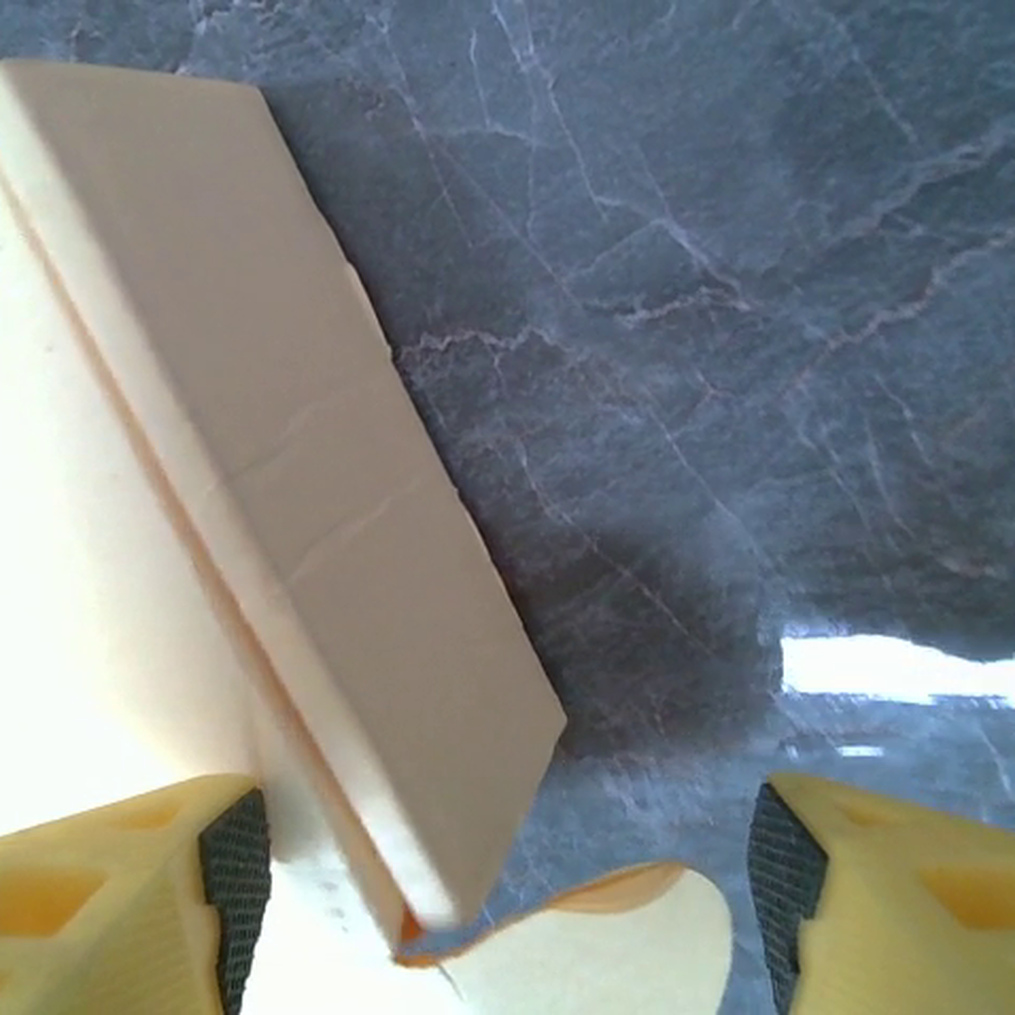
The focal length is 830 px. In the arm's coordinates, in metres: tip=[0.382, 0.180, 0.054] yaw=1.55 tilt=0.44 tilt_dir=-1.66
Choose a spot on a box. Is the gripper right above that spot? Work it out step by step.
Box: at (147, 531)
Spot straight below the gripper: (608, 645)
Error right in the picture ≈ -0.037 m
Error up in the picture ≈ 0.032 m
Picture right, in the arm's axes = (cos(yaw), sin(yaw)) = (cos(1.55), sin(1.55)) = (0.021, 1.000)
Picture up, in the arm's axes = (-sin(yaw), cos(yaw)) = (-1.000, 0.021)
Move = error right · picture right + error up · picture up = -0.037 · (0.021, 1.000) + 0.032 · (-1.000, 0.021) = (-0.033, -0.036) m
New position = tip + move = (0.382, 0.180) + (-0.033, -0.036) = (0.349, 0.144) m
Distance to move = √((-0.033)² + (-0.036)²) = 0.049 m
Lined up (within 0.02 m)? 0.049 ≥ 0.02, so no
